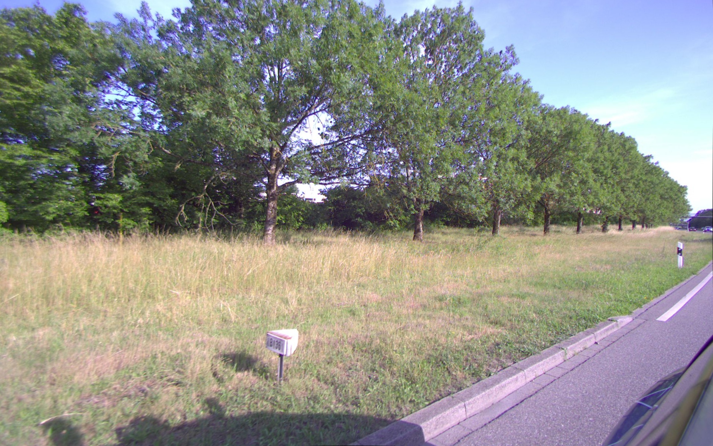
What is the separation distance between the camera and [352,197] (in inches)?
1139

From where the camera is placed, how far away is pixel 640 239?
31556 mm

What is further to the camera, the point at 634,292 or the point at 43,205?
the point at 43,205

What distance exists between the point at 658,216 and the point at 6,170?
59.0 metres

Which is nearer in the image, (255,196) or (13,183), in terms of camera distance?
(13,183)

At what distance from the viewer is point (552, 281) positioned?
8934 mm

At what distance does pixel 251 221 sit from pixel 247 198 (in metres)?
1.51

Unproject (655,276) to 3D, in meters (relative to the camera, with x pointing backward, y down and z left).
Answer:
(-10.36, 1.57, -8.55)

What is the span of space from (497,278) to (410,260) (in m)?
2.55

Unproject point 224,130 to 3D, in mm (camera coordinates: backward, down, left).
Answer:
(-9797, -2251, 3388)

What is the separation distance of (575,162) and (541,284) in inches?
829

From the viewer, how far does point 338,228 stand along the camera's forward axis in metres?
25.2

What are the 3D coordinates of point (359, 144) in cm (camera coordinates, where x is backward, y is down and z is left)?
(-1701, -330, -34)

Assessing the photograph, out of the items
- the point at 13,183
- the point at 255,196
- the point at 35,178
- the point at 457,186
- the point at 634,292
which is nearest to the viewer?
the point at 634,292

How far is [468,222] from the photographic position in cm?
4023

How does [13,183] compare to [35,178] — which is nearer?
[35,178]

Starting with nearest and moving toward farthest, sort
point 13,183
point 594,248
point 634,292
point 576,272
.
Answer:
point 634,292 → point 576,272 → point 13,183 → point 594,248

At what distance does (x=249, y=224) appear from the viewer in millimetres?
24317

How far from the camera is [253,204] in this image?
26.3 meters

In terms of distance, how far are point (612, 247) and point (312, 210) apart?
65.8 ft

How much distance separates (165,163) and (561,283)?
598 inches

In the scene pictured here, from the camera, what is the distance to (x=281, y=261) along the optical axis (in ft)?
30.0

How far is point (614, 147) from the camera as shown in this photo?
37177mm
